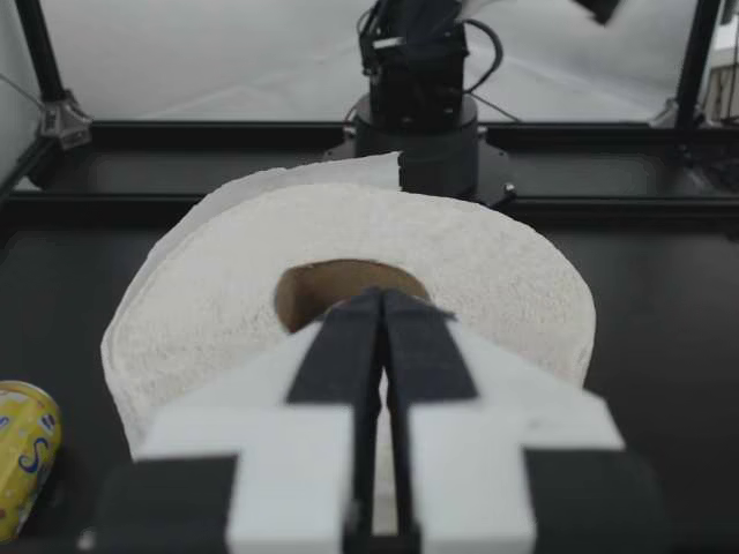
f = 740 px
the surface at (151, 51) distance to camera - 0.931 meters.
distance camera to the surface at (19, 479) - 0.467 meters.
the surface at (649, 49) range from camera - 0.882 meters.
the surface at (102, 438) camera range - 0.555 meters.
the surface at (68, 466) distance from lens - 0.533 meters.
